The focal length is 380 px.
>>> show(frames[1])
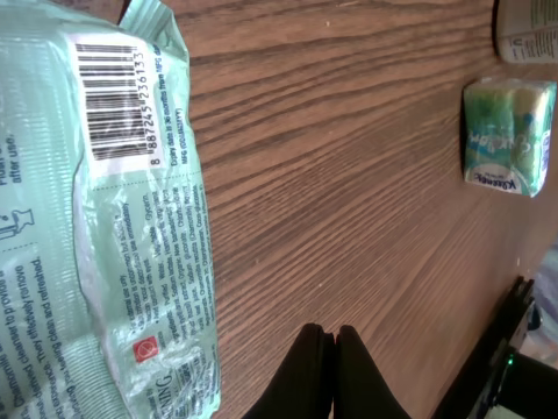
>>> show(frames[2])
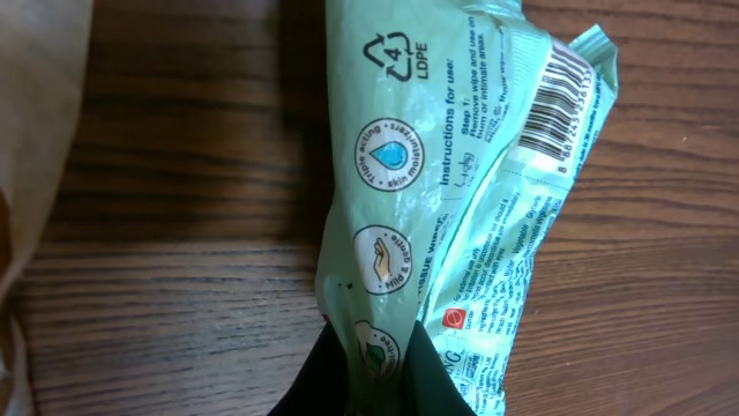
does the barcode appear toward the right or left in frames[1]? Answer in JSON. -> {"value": "left"}
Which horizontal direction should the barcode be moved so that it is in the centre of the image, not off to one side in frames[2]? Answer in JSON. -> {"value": "left"}
